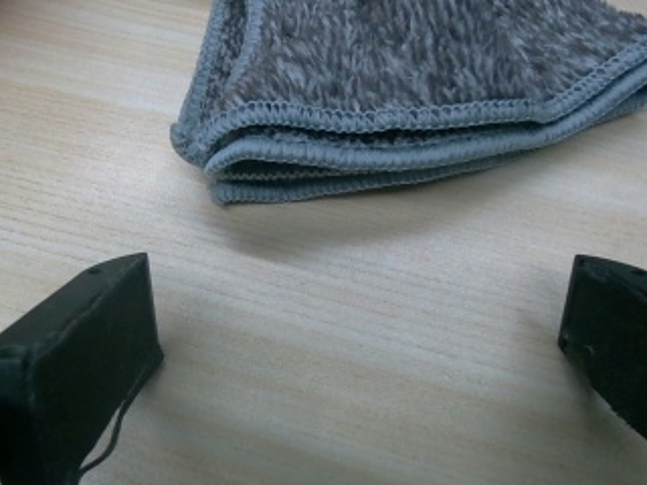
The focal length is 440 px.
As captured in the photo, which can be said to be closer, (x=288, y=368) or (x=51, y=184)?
(x=288, y=368)

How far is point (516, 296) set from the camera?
105 millimetres

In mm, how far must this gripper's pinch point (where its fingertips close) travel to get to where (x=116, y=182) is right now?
68

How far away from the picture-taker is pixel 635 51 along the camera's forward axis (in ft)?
0.375

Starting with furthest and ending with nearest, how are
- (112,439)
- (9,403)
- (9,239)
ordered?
(9,239)
(112,439)
(9,403)

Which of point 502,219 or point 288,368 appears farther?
point 502,219

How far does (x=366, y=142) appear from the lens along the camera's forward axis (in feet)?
0.325

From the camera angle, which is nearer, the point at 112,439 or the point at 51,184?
the point at 112,439

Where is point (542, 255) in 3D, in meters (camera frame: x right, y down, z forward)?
(0.055, 0.003, 0.110)

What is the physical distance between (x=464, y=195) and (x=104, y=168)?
9.8 cm

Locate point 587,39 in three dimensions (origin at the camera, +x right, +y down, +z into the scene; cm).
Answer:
(7.2, -5.5, 11.9)

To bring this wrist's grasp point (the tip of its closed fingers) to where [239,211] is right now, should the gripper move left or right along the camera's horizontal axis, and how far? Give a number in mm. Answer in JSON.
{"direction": "left", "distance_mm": 29}

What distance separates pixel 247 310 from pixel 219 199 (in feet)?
0.098

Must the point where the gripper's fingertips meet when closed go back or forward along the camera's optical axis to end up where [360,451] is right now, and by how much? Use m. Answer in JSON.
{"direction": "back", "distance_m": 0.026}

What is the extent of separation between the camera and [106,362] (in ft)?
0.223

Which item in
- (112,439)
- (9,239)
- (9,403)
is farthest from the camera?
(9,239)

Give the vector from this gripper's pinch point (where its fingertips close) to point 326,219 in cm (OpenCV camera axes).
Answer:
(-0.7, -1.5, 0.1)

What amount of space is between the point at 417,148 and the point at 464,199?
26 millimetres

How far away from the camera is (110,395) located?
0.227ft

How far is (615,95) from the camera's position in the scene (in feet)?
0.378

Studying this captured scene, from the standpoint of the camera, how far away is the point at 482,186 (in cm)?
12.0

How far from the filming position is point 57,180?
116mm

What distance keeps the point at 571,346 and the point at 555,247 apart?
1.11 inches

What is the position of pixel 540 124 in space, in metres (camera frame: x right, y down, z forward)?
(0.055, -0.030, 0.112)

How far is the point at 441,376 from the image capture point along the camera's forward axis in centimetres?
9.5

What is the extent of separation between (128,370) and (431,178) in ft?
0.275
